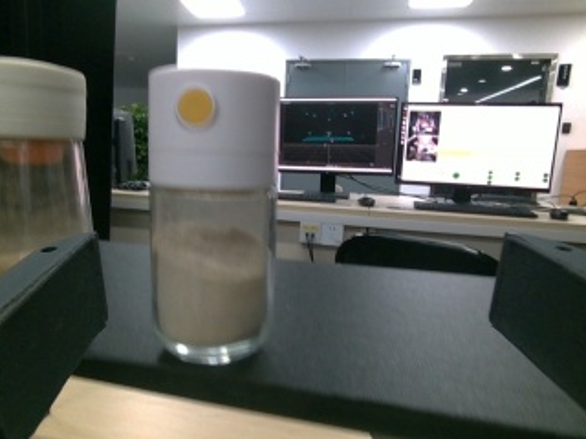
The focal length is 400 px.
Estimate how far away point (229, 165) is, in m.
0.17
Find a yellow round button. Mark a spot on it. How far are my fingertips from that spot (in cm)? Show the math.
Where the fingertips would meet: at (292, 242), depth: about 11.2 cm
Yellow round button: at (195, 103), depth: about 16.8 cm
Forward = object depth - fingertip depth = 16.8 - 11.2 = 5.6 cm
Right of the fingertips: about -3.7 cm
Down from the fingertips: about -5.6 cm
Distance = sqrt(forward^2 + right^2 + down^2) = sqrt(5.6^2 + (-3.7)^2 + (-5.6)^2) = 8.7 cm
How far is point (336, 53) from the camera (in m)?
3.70
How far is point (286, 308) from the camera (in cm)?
25.5
